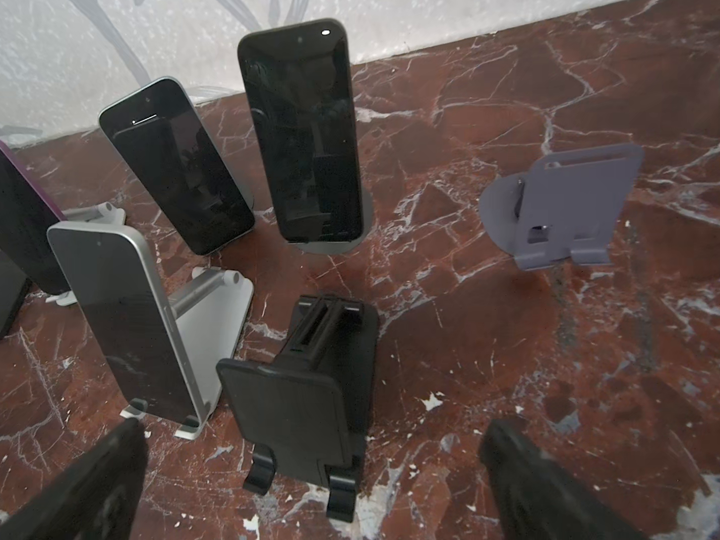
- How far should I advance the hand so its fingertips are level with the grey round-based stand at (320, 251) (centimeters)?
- Around 21.6 centimeters
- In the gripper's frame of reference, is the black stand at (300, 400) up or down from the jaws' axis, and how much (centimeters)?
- 5.0 centimeters down
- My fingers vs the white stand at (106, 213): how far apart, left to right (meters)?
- 0.237 meters left
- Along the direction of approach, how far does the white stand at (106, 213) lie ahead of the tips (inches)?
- Around 12.4 inches
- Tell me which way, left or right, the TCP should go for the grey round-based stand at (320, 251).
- Right
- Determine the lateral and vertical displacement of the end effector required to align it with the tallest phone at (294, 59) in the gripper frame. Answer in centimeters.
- 0.7 centimeters left, 8.6 centimeters up
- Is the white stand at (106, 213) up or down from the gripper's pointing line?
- Down
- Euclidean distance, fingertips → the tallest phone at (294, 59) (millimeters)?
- Around 195 millimeters
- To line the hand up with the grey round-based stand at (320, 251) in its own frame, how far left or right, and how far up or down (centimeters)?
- 1.3 centimeters right, 6.4 centimeters down
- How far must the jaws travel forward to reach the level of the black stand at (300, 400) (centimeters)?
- Around 5.2 centimeters
